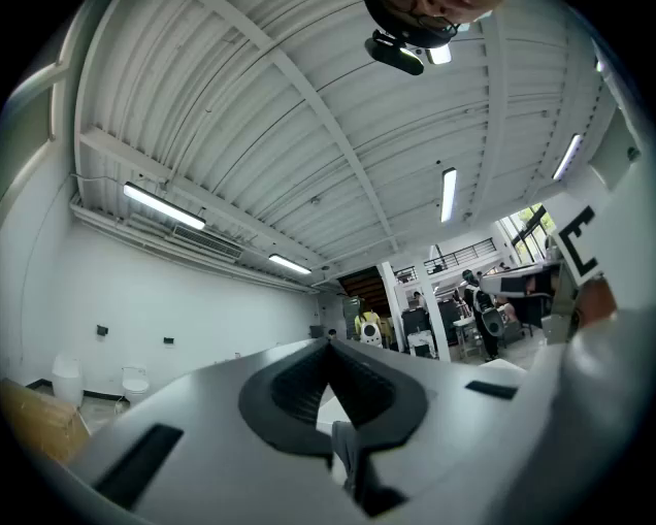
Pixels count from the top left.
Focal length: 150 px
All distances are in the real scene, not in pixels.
Measure point (358, 230) to point (327, 305), straight line.
Roughly 3.68 meters in a straight line.

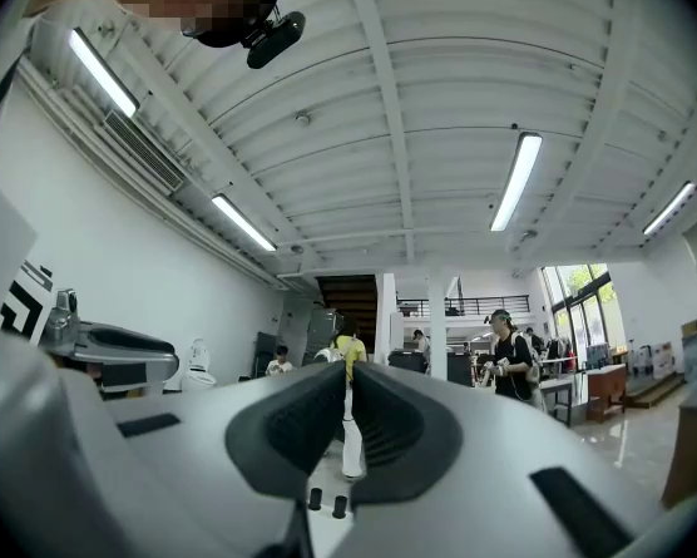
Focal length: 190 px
Measure point (385, 250) to point (476, 265), straight line.
Roughly 1.58 meters in a straight line.

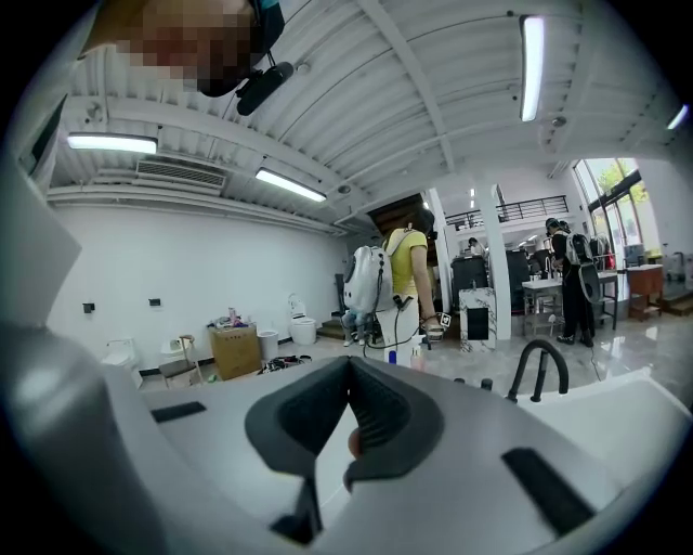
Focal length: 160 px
Measure point (310, 296) to point (416, 220), straight line.
Roughly 3.18 meters in a straight line.

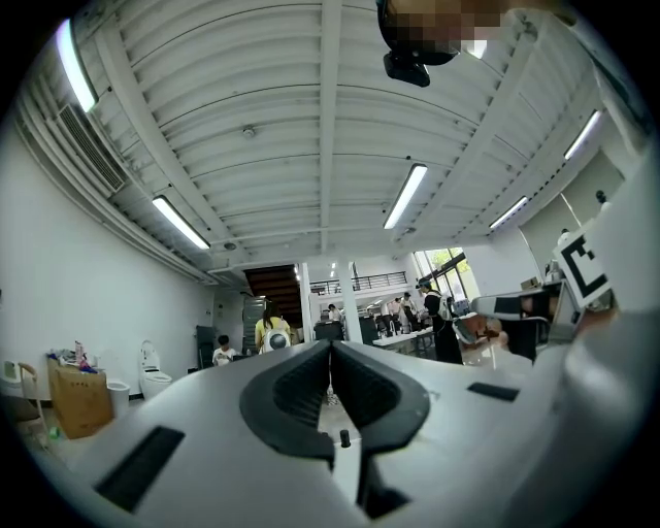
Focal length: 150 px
Measure point (192, 296) to point (302, 274), straight line.
Roughly 2.81 meters in a straight line.

